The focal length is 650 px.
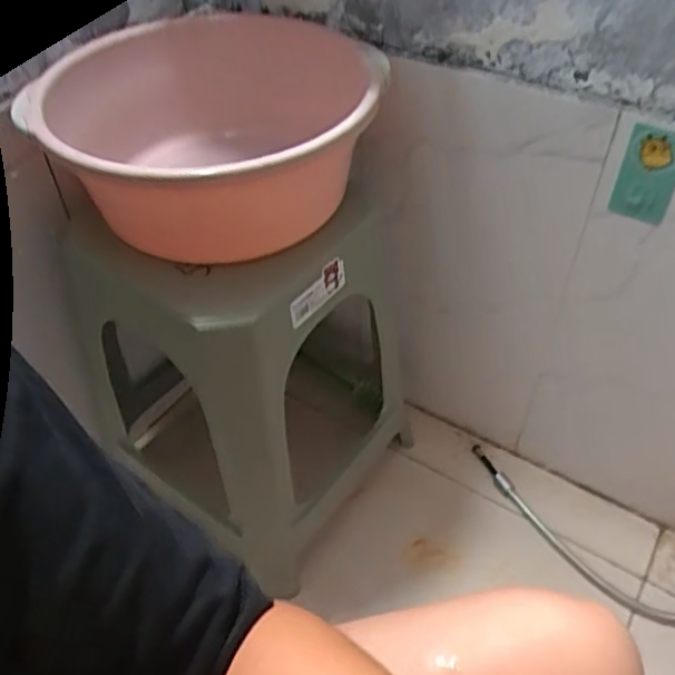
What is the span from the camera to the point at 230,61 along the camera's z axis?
76.7 centimetres

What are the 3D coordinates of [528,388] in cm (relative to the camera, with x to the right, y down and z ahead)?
(29.2, 7.7, 99.4)

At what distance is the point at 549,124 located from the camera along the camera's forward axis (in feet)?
2.268

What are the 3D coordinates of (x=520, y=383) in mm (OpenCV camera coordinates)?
(281, 71, 996)

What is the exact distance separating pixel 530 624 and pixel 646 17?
1.732 ft

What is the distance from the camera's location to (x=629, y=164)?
0.676 meters

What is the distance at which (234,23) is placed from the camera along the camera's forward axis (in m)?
0.768

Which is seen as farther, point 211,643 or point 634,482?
point 634,482

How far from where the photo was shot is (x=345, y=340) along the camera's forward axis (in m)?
1.139

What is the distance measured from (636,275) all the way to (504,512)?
0.444 meters

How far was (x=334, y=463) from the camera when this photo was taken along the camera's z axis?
115.6 centimetres

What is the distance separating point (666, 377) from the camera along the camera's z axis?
2.744 feet

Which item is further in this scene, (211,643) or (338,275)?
(338,275)

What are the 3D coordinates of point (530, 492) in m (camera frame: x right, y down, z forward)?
(0.321, 0.258, 1.081)

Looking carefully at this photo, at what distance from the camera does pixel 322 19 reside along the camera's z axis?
784 millimetres

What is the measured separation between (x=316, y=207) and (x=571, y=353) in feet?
1.461

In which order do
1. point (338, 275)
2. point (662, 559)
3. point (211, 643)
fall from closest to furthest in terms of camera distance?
1. point (211, 643)
2. point (338, 275)
3. point (662, 559)

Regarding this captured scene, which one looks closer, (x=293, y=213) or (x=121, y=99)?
(x=293, y=213)

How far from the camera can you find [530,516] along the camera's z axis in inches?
39.51

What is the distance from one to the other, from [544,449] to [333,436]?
1.170ft

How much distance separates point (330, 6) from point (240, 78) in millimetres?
136

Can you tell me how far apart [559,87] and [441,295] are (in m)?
0.351

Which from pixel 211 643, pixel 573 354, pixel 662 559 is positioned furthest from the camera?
pixel 662 559
